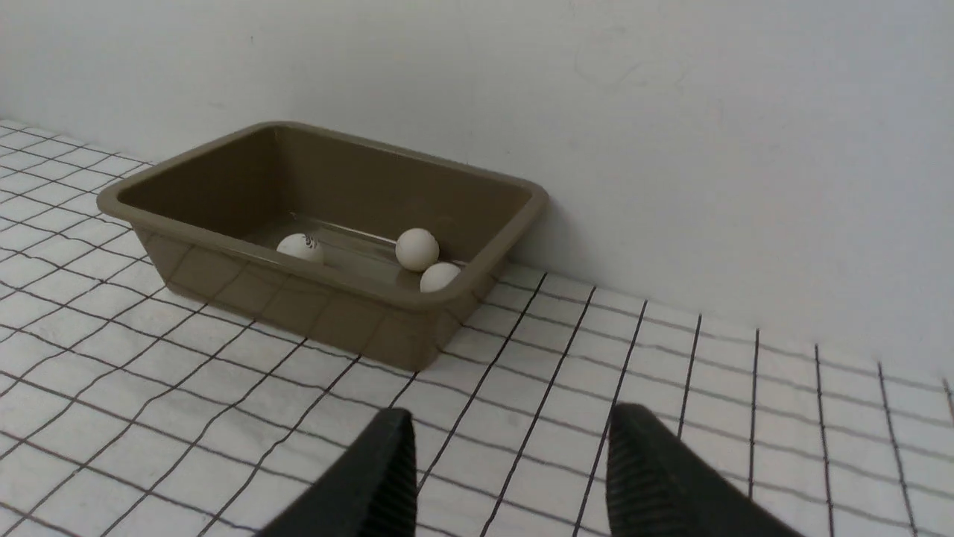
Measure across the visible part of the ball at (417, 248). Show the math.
True span ≈ 4.0 cm
Opposite edges: (401, 265), (431, 234)
Span in the image = √((431 − 401)² + (265 − 234)²) = 43 px
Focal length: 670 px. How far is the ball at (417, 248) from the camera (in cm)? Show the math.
Distance from the camera = focal length × true span / span in the image = 670 × 4.0 / 43 = 62.3 cm
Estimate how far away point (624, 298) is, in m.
0.617
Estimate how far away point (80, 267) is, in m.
0.590
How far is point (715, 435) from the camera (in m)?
0.472
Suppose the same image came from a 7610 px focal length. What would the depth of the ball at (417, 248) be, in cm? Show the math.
Distance from the camera = focal length × true span / span in the image = 7610 × 4.0 / 43 = 707.9 cm
